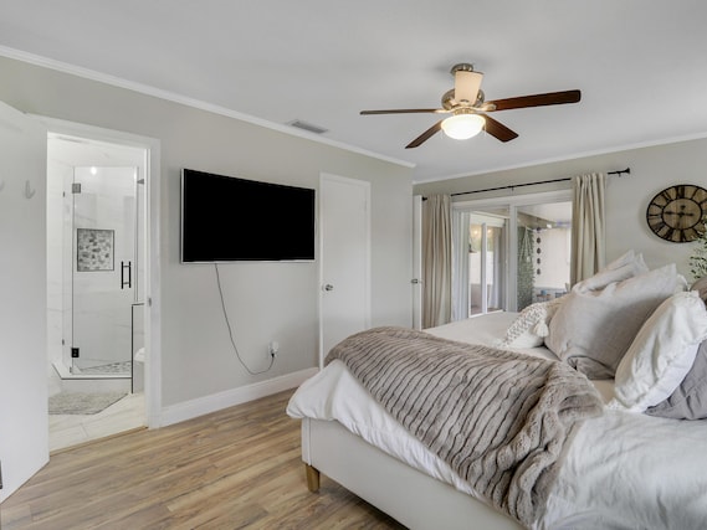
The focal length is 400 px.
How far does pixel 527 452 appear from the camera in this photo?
46.3 inches

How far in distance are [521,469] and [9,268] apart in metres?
2.57

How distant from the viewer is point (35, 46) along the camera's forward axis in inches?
91.6

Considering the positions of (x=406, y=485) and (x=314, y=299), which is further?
(x=314, y=299)

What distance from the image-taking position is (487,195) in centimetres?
526

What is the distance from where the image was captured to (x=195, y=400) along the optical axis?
10.2 feet

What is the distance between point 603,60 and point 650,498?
2.39 meters

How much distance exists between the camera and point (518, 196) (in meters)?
4.96

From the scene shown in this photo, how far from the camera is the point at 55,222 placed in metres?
4.20

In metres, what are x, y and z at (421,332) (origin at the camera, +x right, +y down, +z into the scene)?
(0.39, 0.38, 2.24)

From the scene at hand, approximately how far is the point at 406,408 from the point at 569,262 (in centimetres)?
387

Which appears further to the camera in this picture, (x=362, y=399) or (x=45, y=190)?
(x=45, y=190)

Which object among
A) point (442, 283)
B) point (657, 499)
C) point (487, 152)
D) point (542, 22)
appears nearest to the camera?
point (657, 499)

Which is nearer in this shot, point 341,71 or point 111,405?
point 341,71

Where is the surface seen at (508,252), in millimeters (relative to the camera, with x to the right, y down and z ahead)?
(2074, -166, 5235)

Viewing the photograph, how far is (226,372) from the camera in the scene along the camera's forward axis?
3305 millimetres

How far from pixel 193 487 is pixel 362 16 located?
2601mm

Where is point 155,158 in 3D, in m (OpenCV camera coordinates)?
(-1.41, -0.77, 2.91)

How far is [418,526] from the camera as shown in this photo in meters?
1.59

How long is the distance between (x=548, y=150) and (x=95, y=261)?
16.6 feet

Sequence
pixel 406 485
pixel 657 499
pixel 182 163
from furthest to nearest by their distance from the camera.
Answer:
pixel 182 163, pixel 406 485, pixel 657 499

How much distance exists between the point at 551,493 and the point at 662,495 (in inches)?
10.7

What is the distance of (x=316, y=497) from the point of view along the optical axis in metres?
2.07
